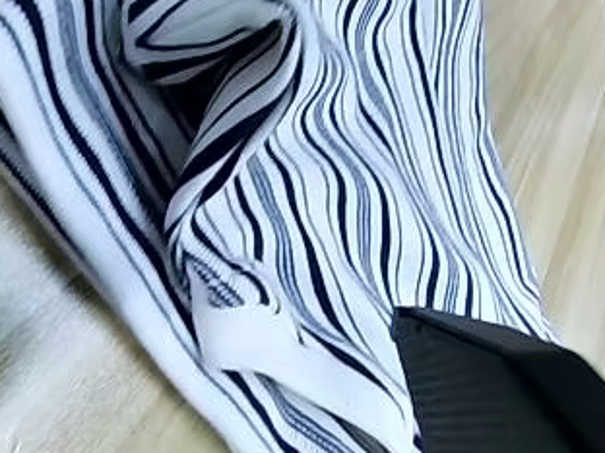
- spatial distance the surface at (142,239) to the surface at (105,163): 1.7 cm
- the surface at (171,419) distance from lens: 13.1 cm
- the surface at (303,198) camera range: 15.7 cm
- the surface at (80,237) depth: 10.9 cm
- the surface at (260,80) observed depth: 12.6 cm
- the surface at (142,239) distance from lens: 11.8 cm
